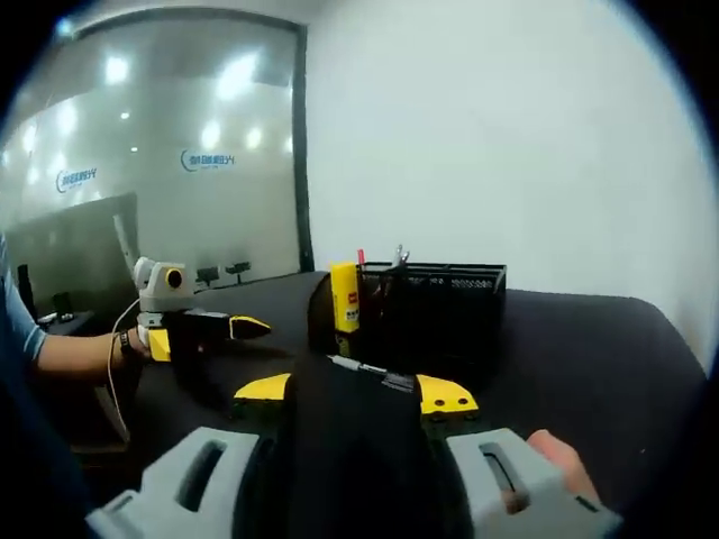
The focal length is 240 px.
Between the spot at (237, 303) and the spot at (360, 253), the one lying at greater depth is the spot at (237, 303).
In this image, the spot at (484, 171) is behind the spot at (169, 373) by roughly 10.6 inches.
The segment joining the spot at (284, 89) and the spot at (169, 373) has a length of 51.7 inches.
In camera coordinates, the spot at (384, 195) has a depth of 29.0 inches.
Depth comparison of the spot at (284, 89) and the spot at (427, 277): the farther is the spot at (284, 89).
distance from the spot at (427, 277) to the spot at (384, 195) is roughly 21.0 inches
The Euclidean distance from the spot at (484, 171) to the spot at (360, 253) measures 15.3 inches.
